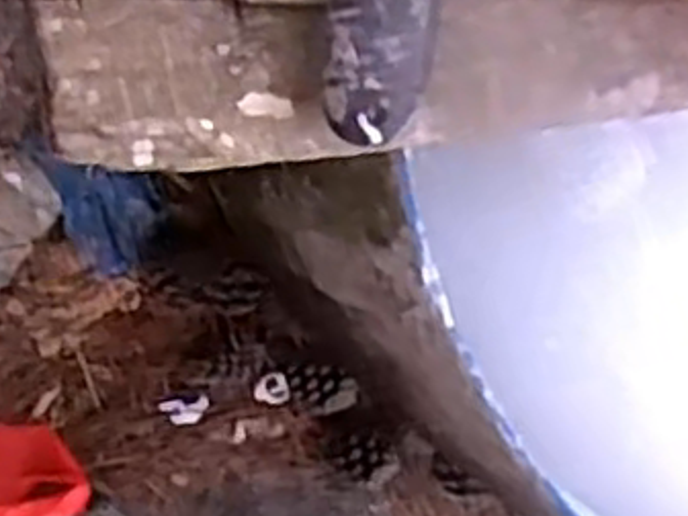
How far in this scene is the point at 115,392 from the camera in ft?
3.012

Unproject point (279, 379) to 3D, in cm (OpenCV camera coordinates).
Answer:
(-4.6, 8.5, 93.8)

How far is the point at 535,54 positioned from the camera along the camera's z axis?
0.414 metres

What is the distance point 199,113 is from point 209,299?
1.624 feet

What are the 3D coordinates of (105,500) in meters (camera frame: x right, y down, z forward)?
(-0.161, 0.166, 0.893)

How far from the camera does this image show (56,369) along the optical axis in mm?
897

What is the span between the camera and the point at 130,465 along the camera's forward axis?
3.036 ft

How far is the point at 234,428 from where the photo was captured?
94.9 cm

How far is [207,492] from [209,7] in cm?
61.7

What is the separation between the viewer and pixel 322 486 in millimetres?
976

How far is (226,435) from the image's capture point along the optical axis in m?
0.948

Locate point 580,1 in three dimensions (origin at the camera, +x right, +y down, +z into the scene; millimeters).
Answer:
(68, -76, 415)

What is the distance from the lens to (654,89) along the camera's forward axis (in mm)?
431

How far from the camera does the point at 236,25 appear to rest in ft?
1.287

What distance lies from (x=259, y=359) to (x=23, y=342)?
164 millimetres
